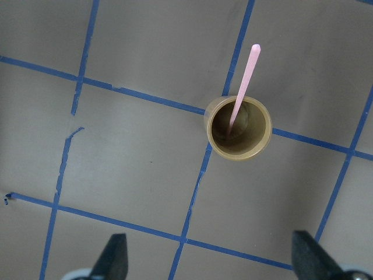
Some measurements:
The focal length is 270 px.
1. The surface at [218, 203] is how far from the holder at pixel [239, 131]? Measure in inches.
5.5 inches.
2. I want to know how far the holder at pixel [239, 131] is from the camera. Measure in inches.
17.8 inches.
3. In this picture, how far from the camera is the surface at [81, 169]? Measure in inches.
19.2 inches.
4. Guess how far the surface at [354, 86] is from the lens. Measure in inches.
17.6 inches.
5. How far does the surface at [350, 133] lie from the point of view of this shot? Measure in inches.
18.1 inches.
